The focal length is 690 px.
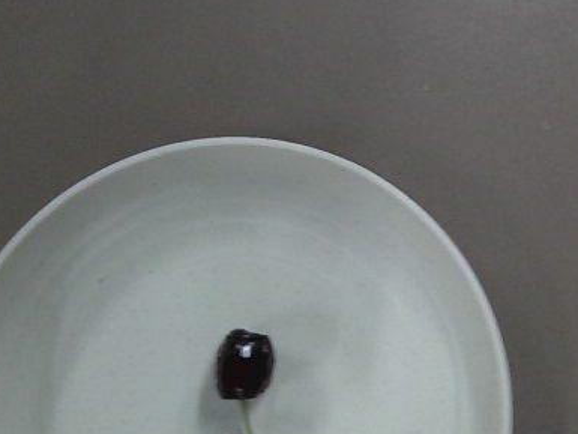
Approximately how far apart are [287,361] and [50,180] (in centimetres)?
11.8

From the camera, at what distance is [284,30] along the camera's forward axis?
0.294 m

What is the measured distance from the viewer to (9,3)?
0.978 feet

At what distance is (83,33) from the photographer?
0.296m

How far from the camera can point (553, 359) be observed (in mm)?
268

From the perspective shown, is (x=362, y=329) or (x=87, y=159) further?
(x=87, y=159)

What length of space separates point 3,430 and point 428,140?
0.194 meters

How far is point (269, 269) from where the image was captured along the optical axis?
0.890 ft

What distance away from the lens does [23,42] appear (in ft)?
0.968

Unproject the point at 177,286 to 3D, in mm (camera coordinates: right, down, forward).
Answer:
(-42, 27, 270)

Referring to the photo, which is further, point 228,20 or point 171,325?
point 228,20

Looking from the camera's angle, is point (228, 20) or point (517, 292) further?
point (228, 20)

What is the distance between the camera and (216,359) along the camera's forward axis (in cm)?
25.4

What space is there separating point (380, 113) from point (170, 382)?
0.136m

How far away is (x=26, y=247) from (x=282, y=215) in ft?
0.301

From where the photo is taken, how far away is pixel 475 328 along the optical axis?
248 millimetres

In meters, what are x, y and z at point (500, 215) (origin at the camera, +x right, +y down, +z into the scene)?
(0.087, -0.001, 0.279)

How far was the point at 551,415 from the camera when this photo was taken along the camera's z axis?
264mm

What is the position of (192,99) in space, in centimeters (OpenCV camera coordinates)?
(-3.9, -4.7, 29.0)

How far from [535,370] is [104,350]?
0.550 feet

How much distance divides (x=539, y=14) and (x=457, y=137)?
0.066 metres
